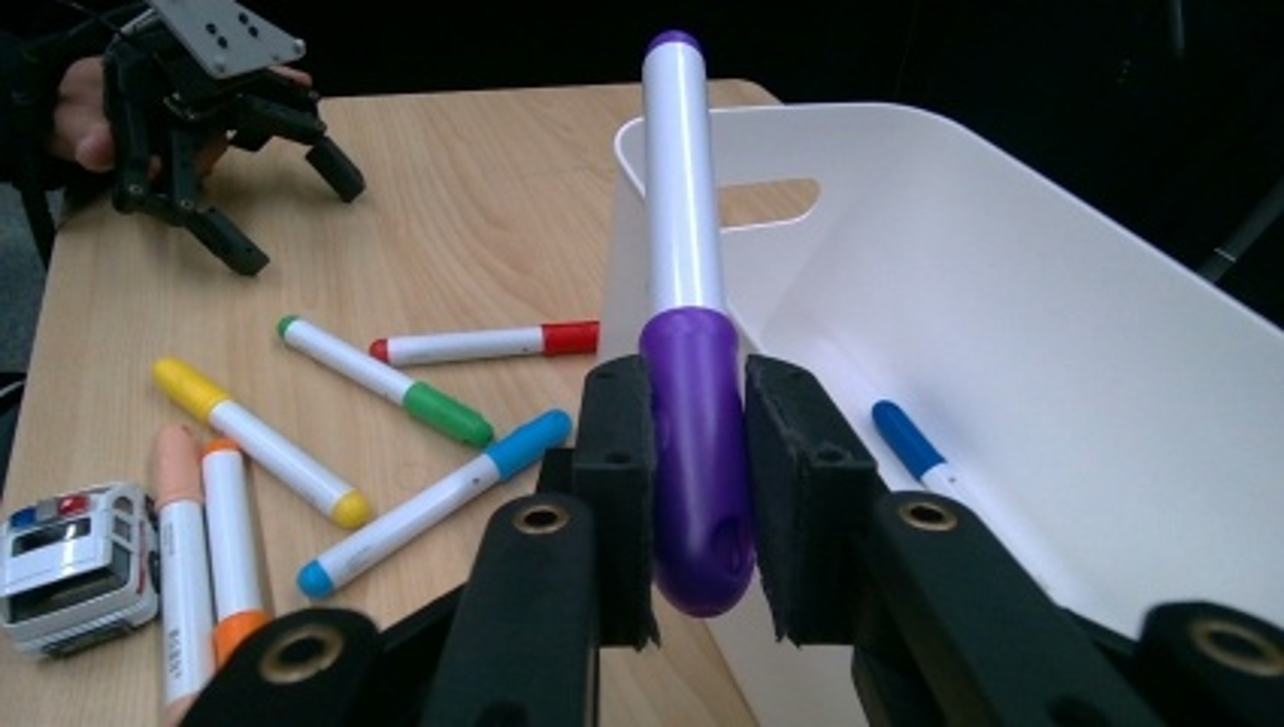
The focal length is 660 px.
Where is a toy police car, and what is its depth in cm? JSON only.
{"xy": [74, 561], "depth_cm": 21.6}
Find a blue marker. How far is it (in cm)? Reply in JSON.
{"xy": [910, 443], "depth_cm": 33.9}
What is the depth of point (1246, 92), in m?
1.62
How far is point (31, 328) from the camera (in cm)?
109.7
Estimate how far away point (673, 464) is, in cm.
9.6
